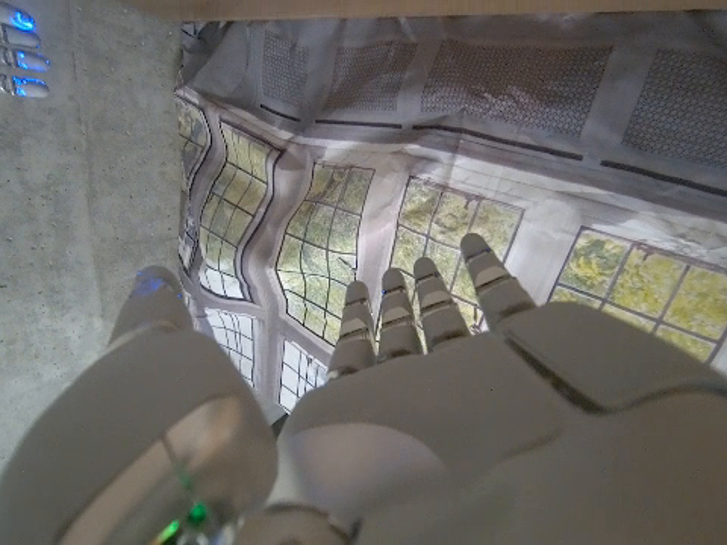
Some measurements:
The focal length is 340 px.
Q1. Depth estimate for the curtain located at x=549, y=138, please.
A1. 16.8 inches.

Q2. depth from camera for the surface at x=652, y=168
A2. 15.4 inches.

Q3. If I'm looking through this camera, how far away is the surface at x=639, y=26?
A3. 15.8 inches.

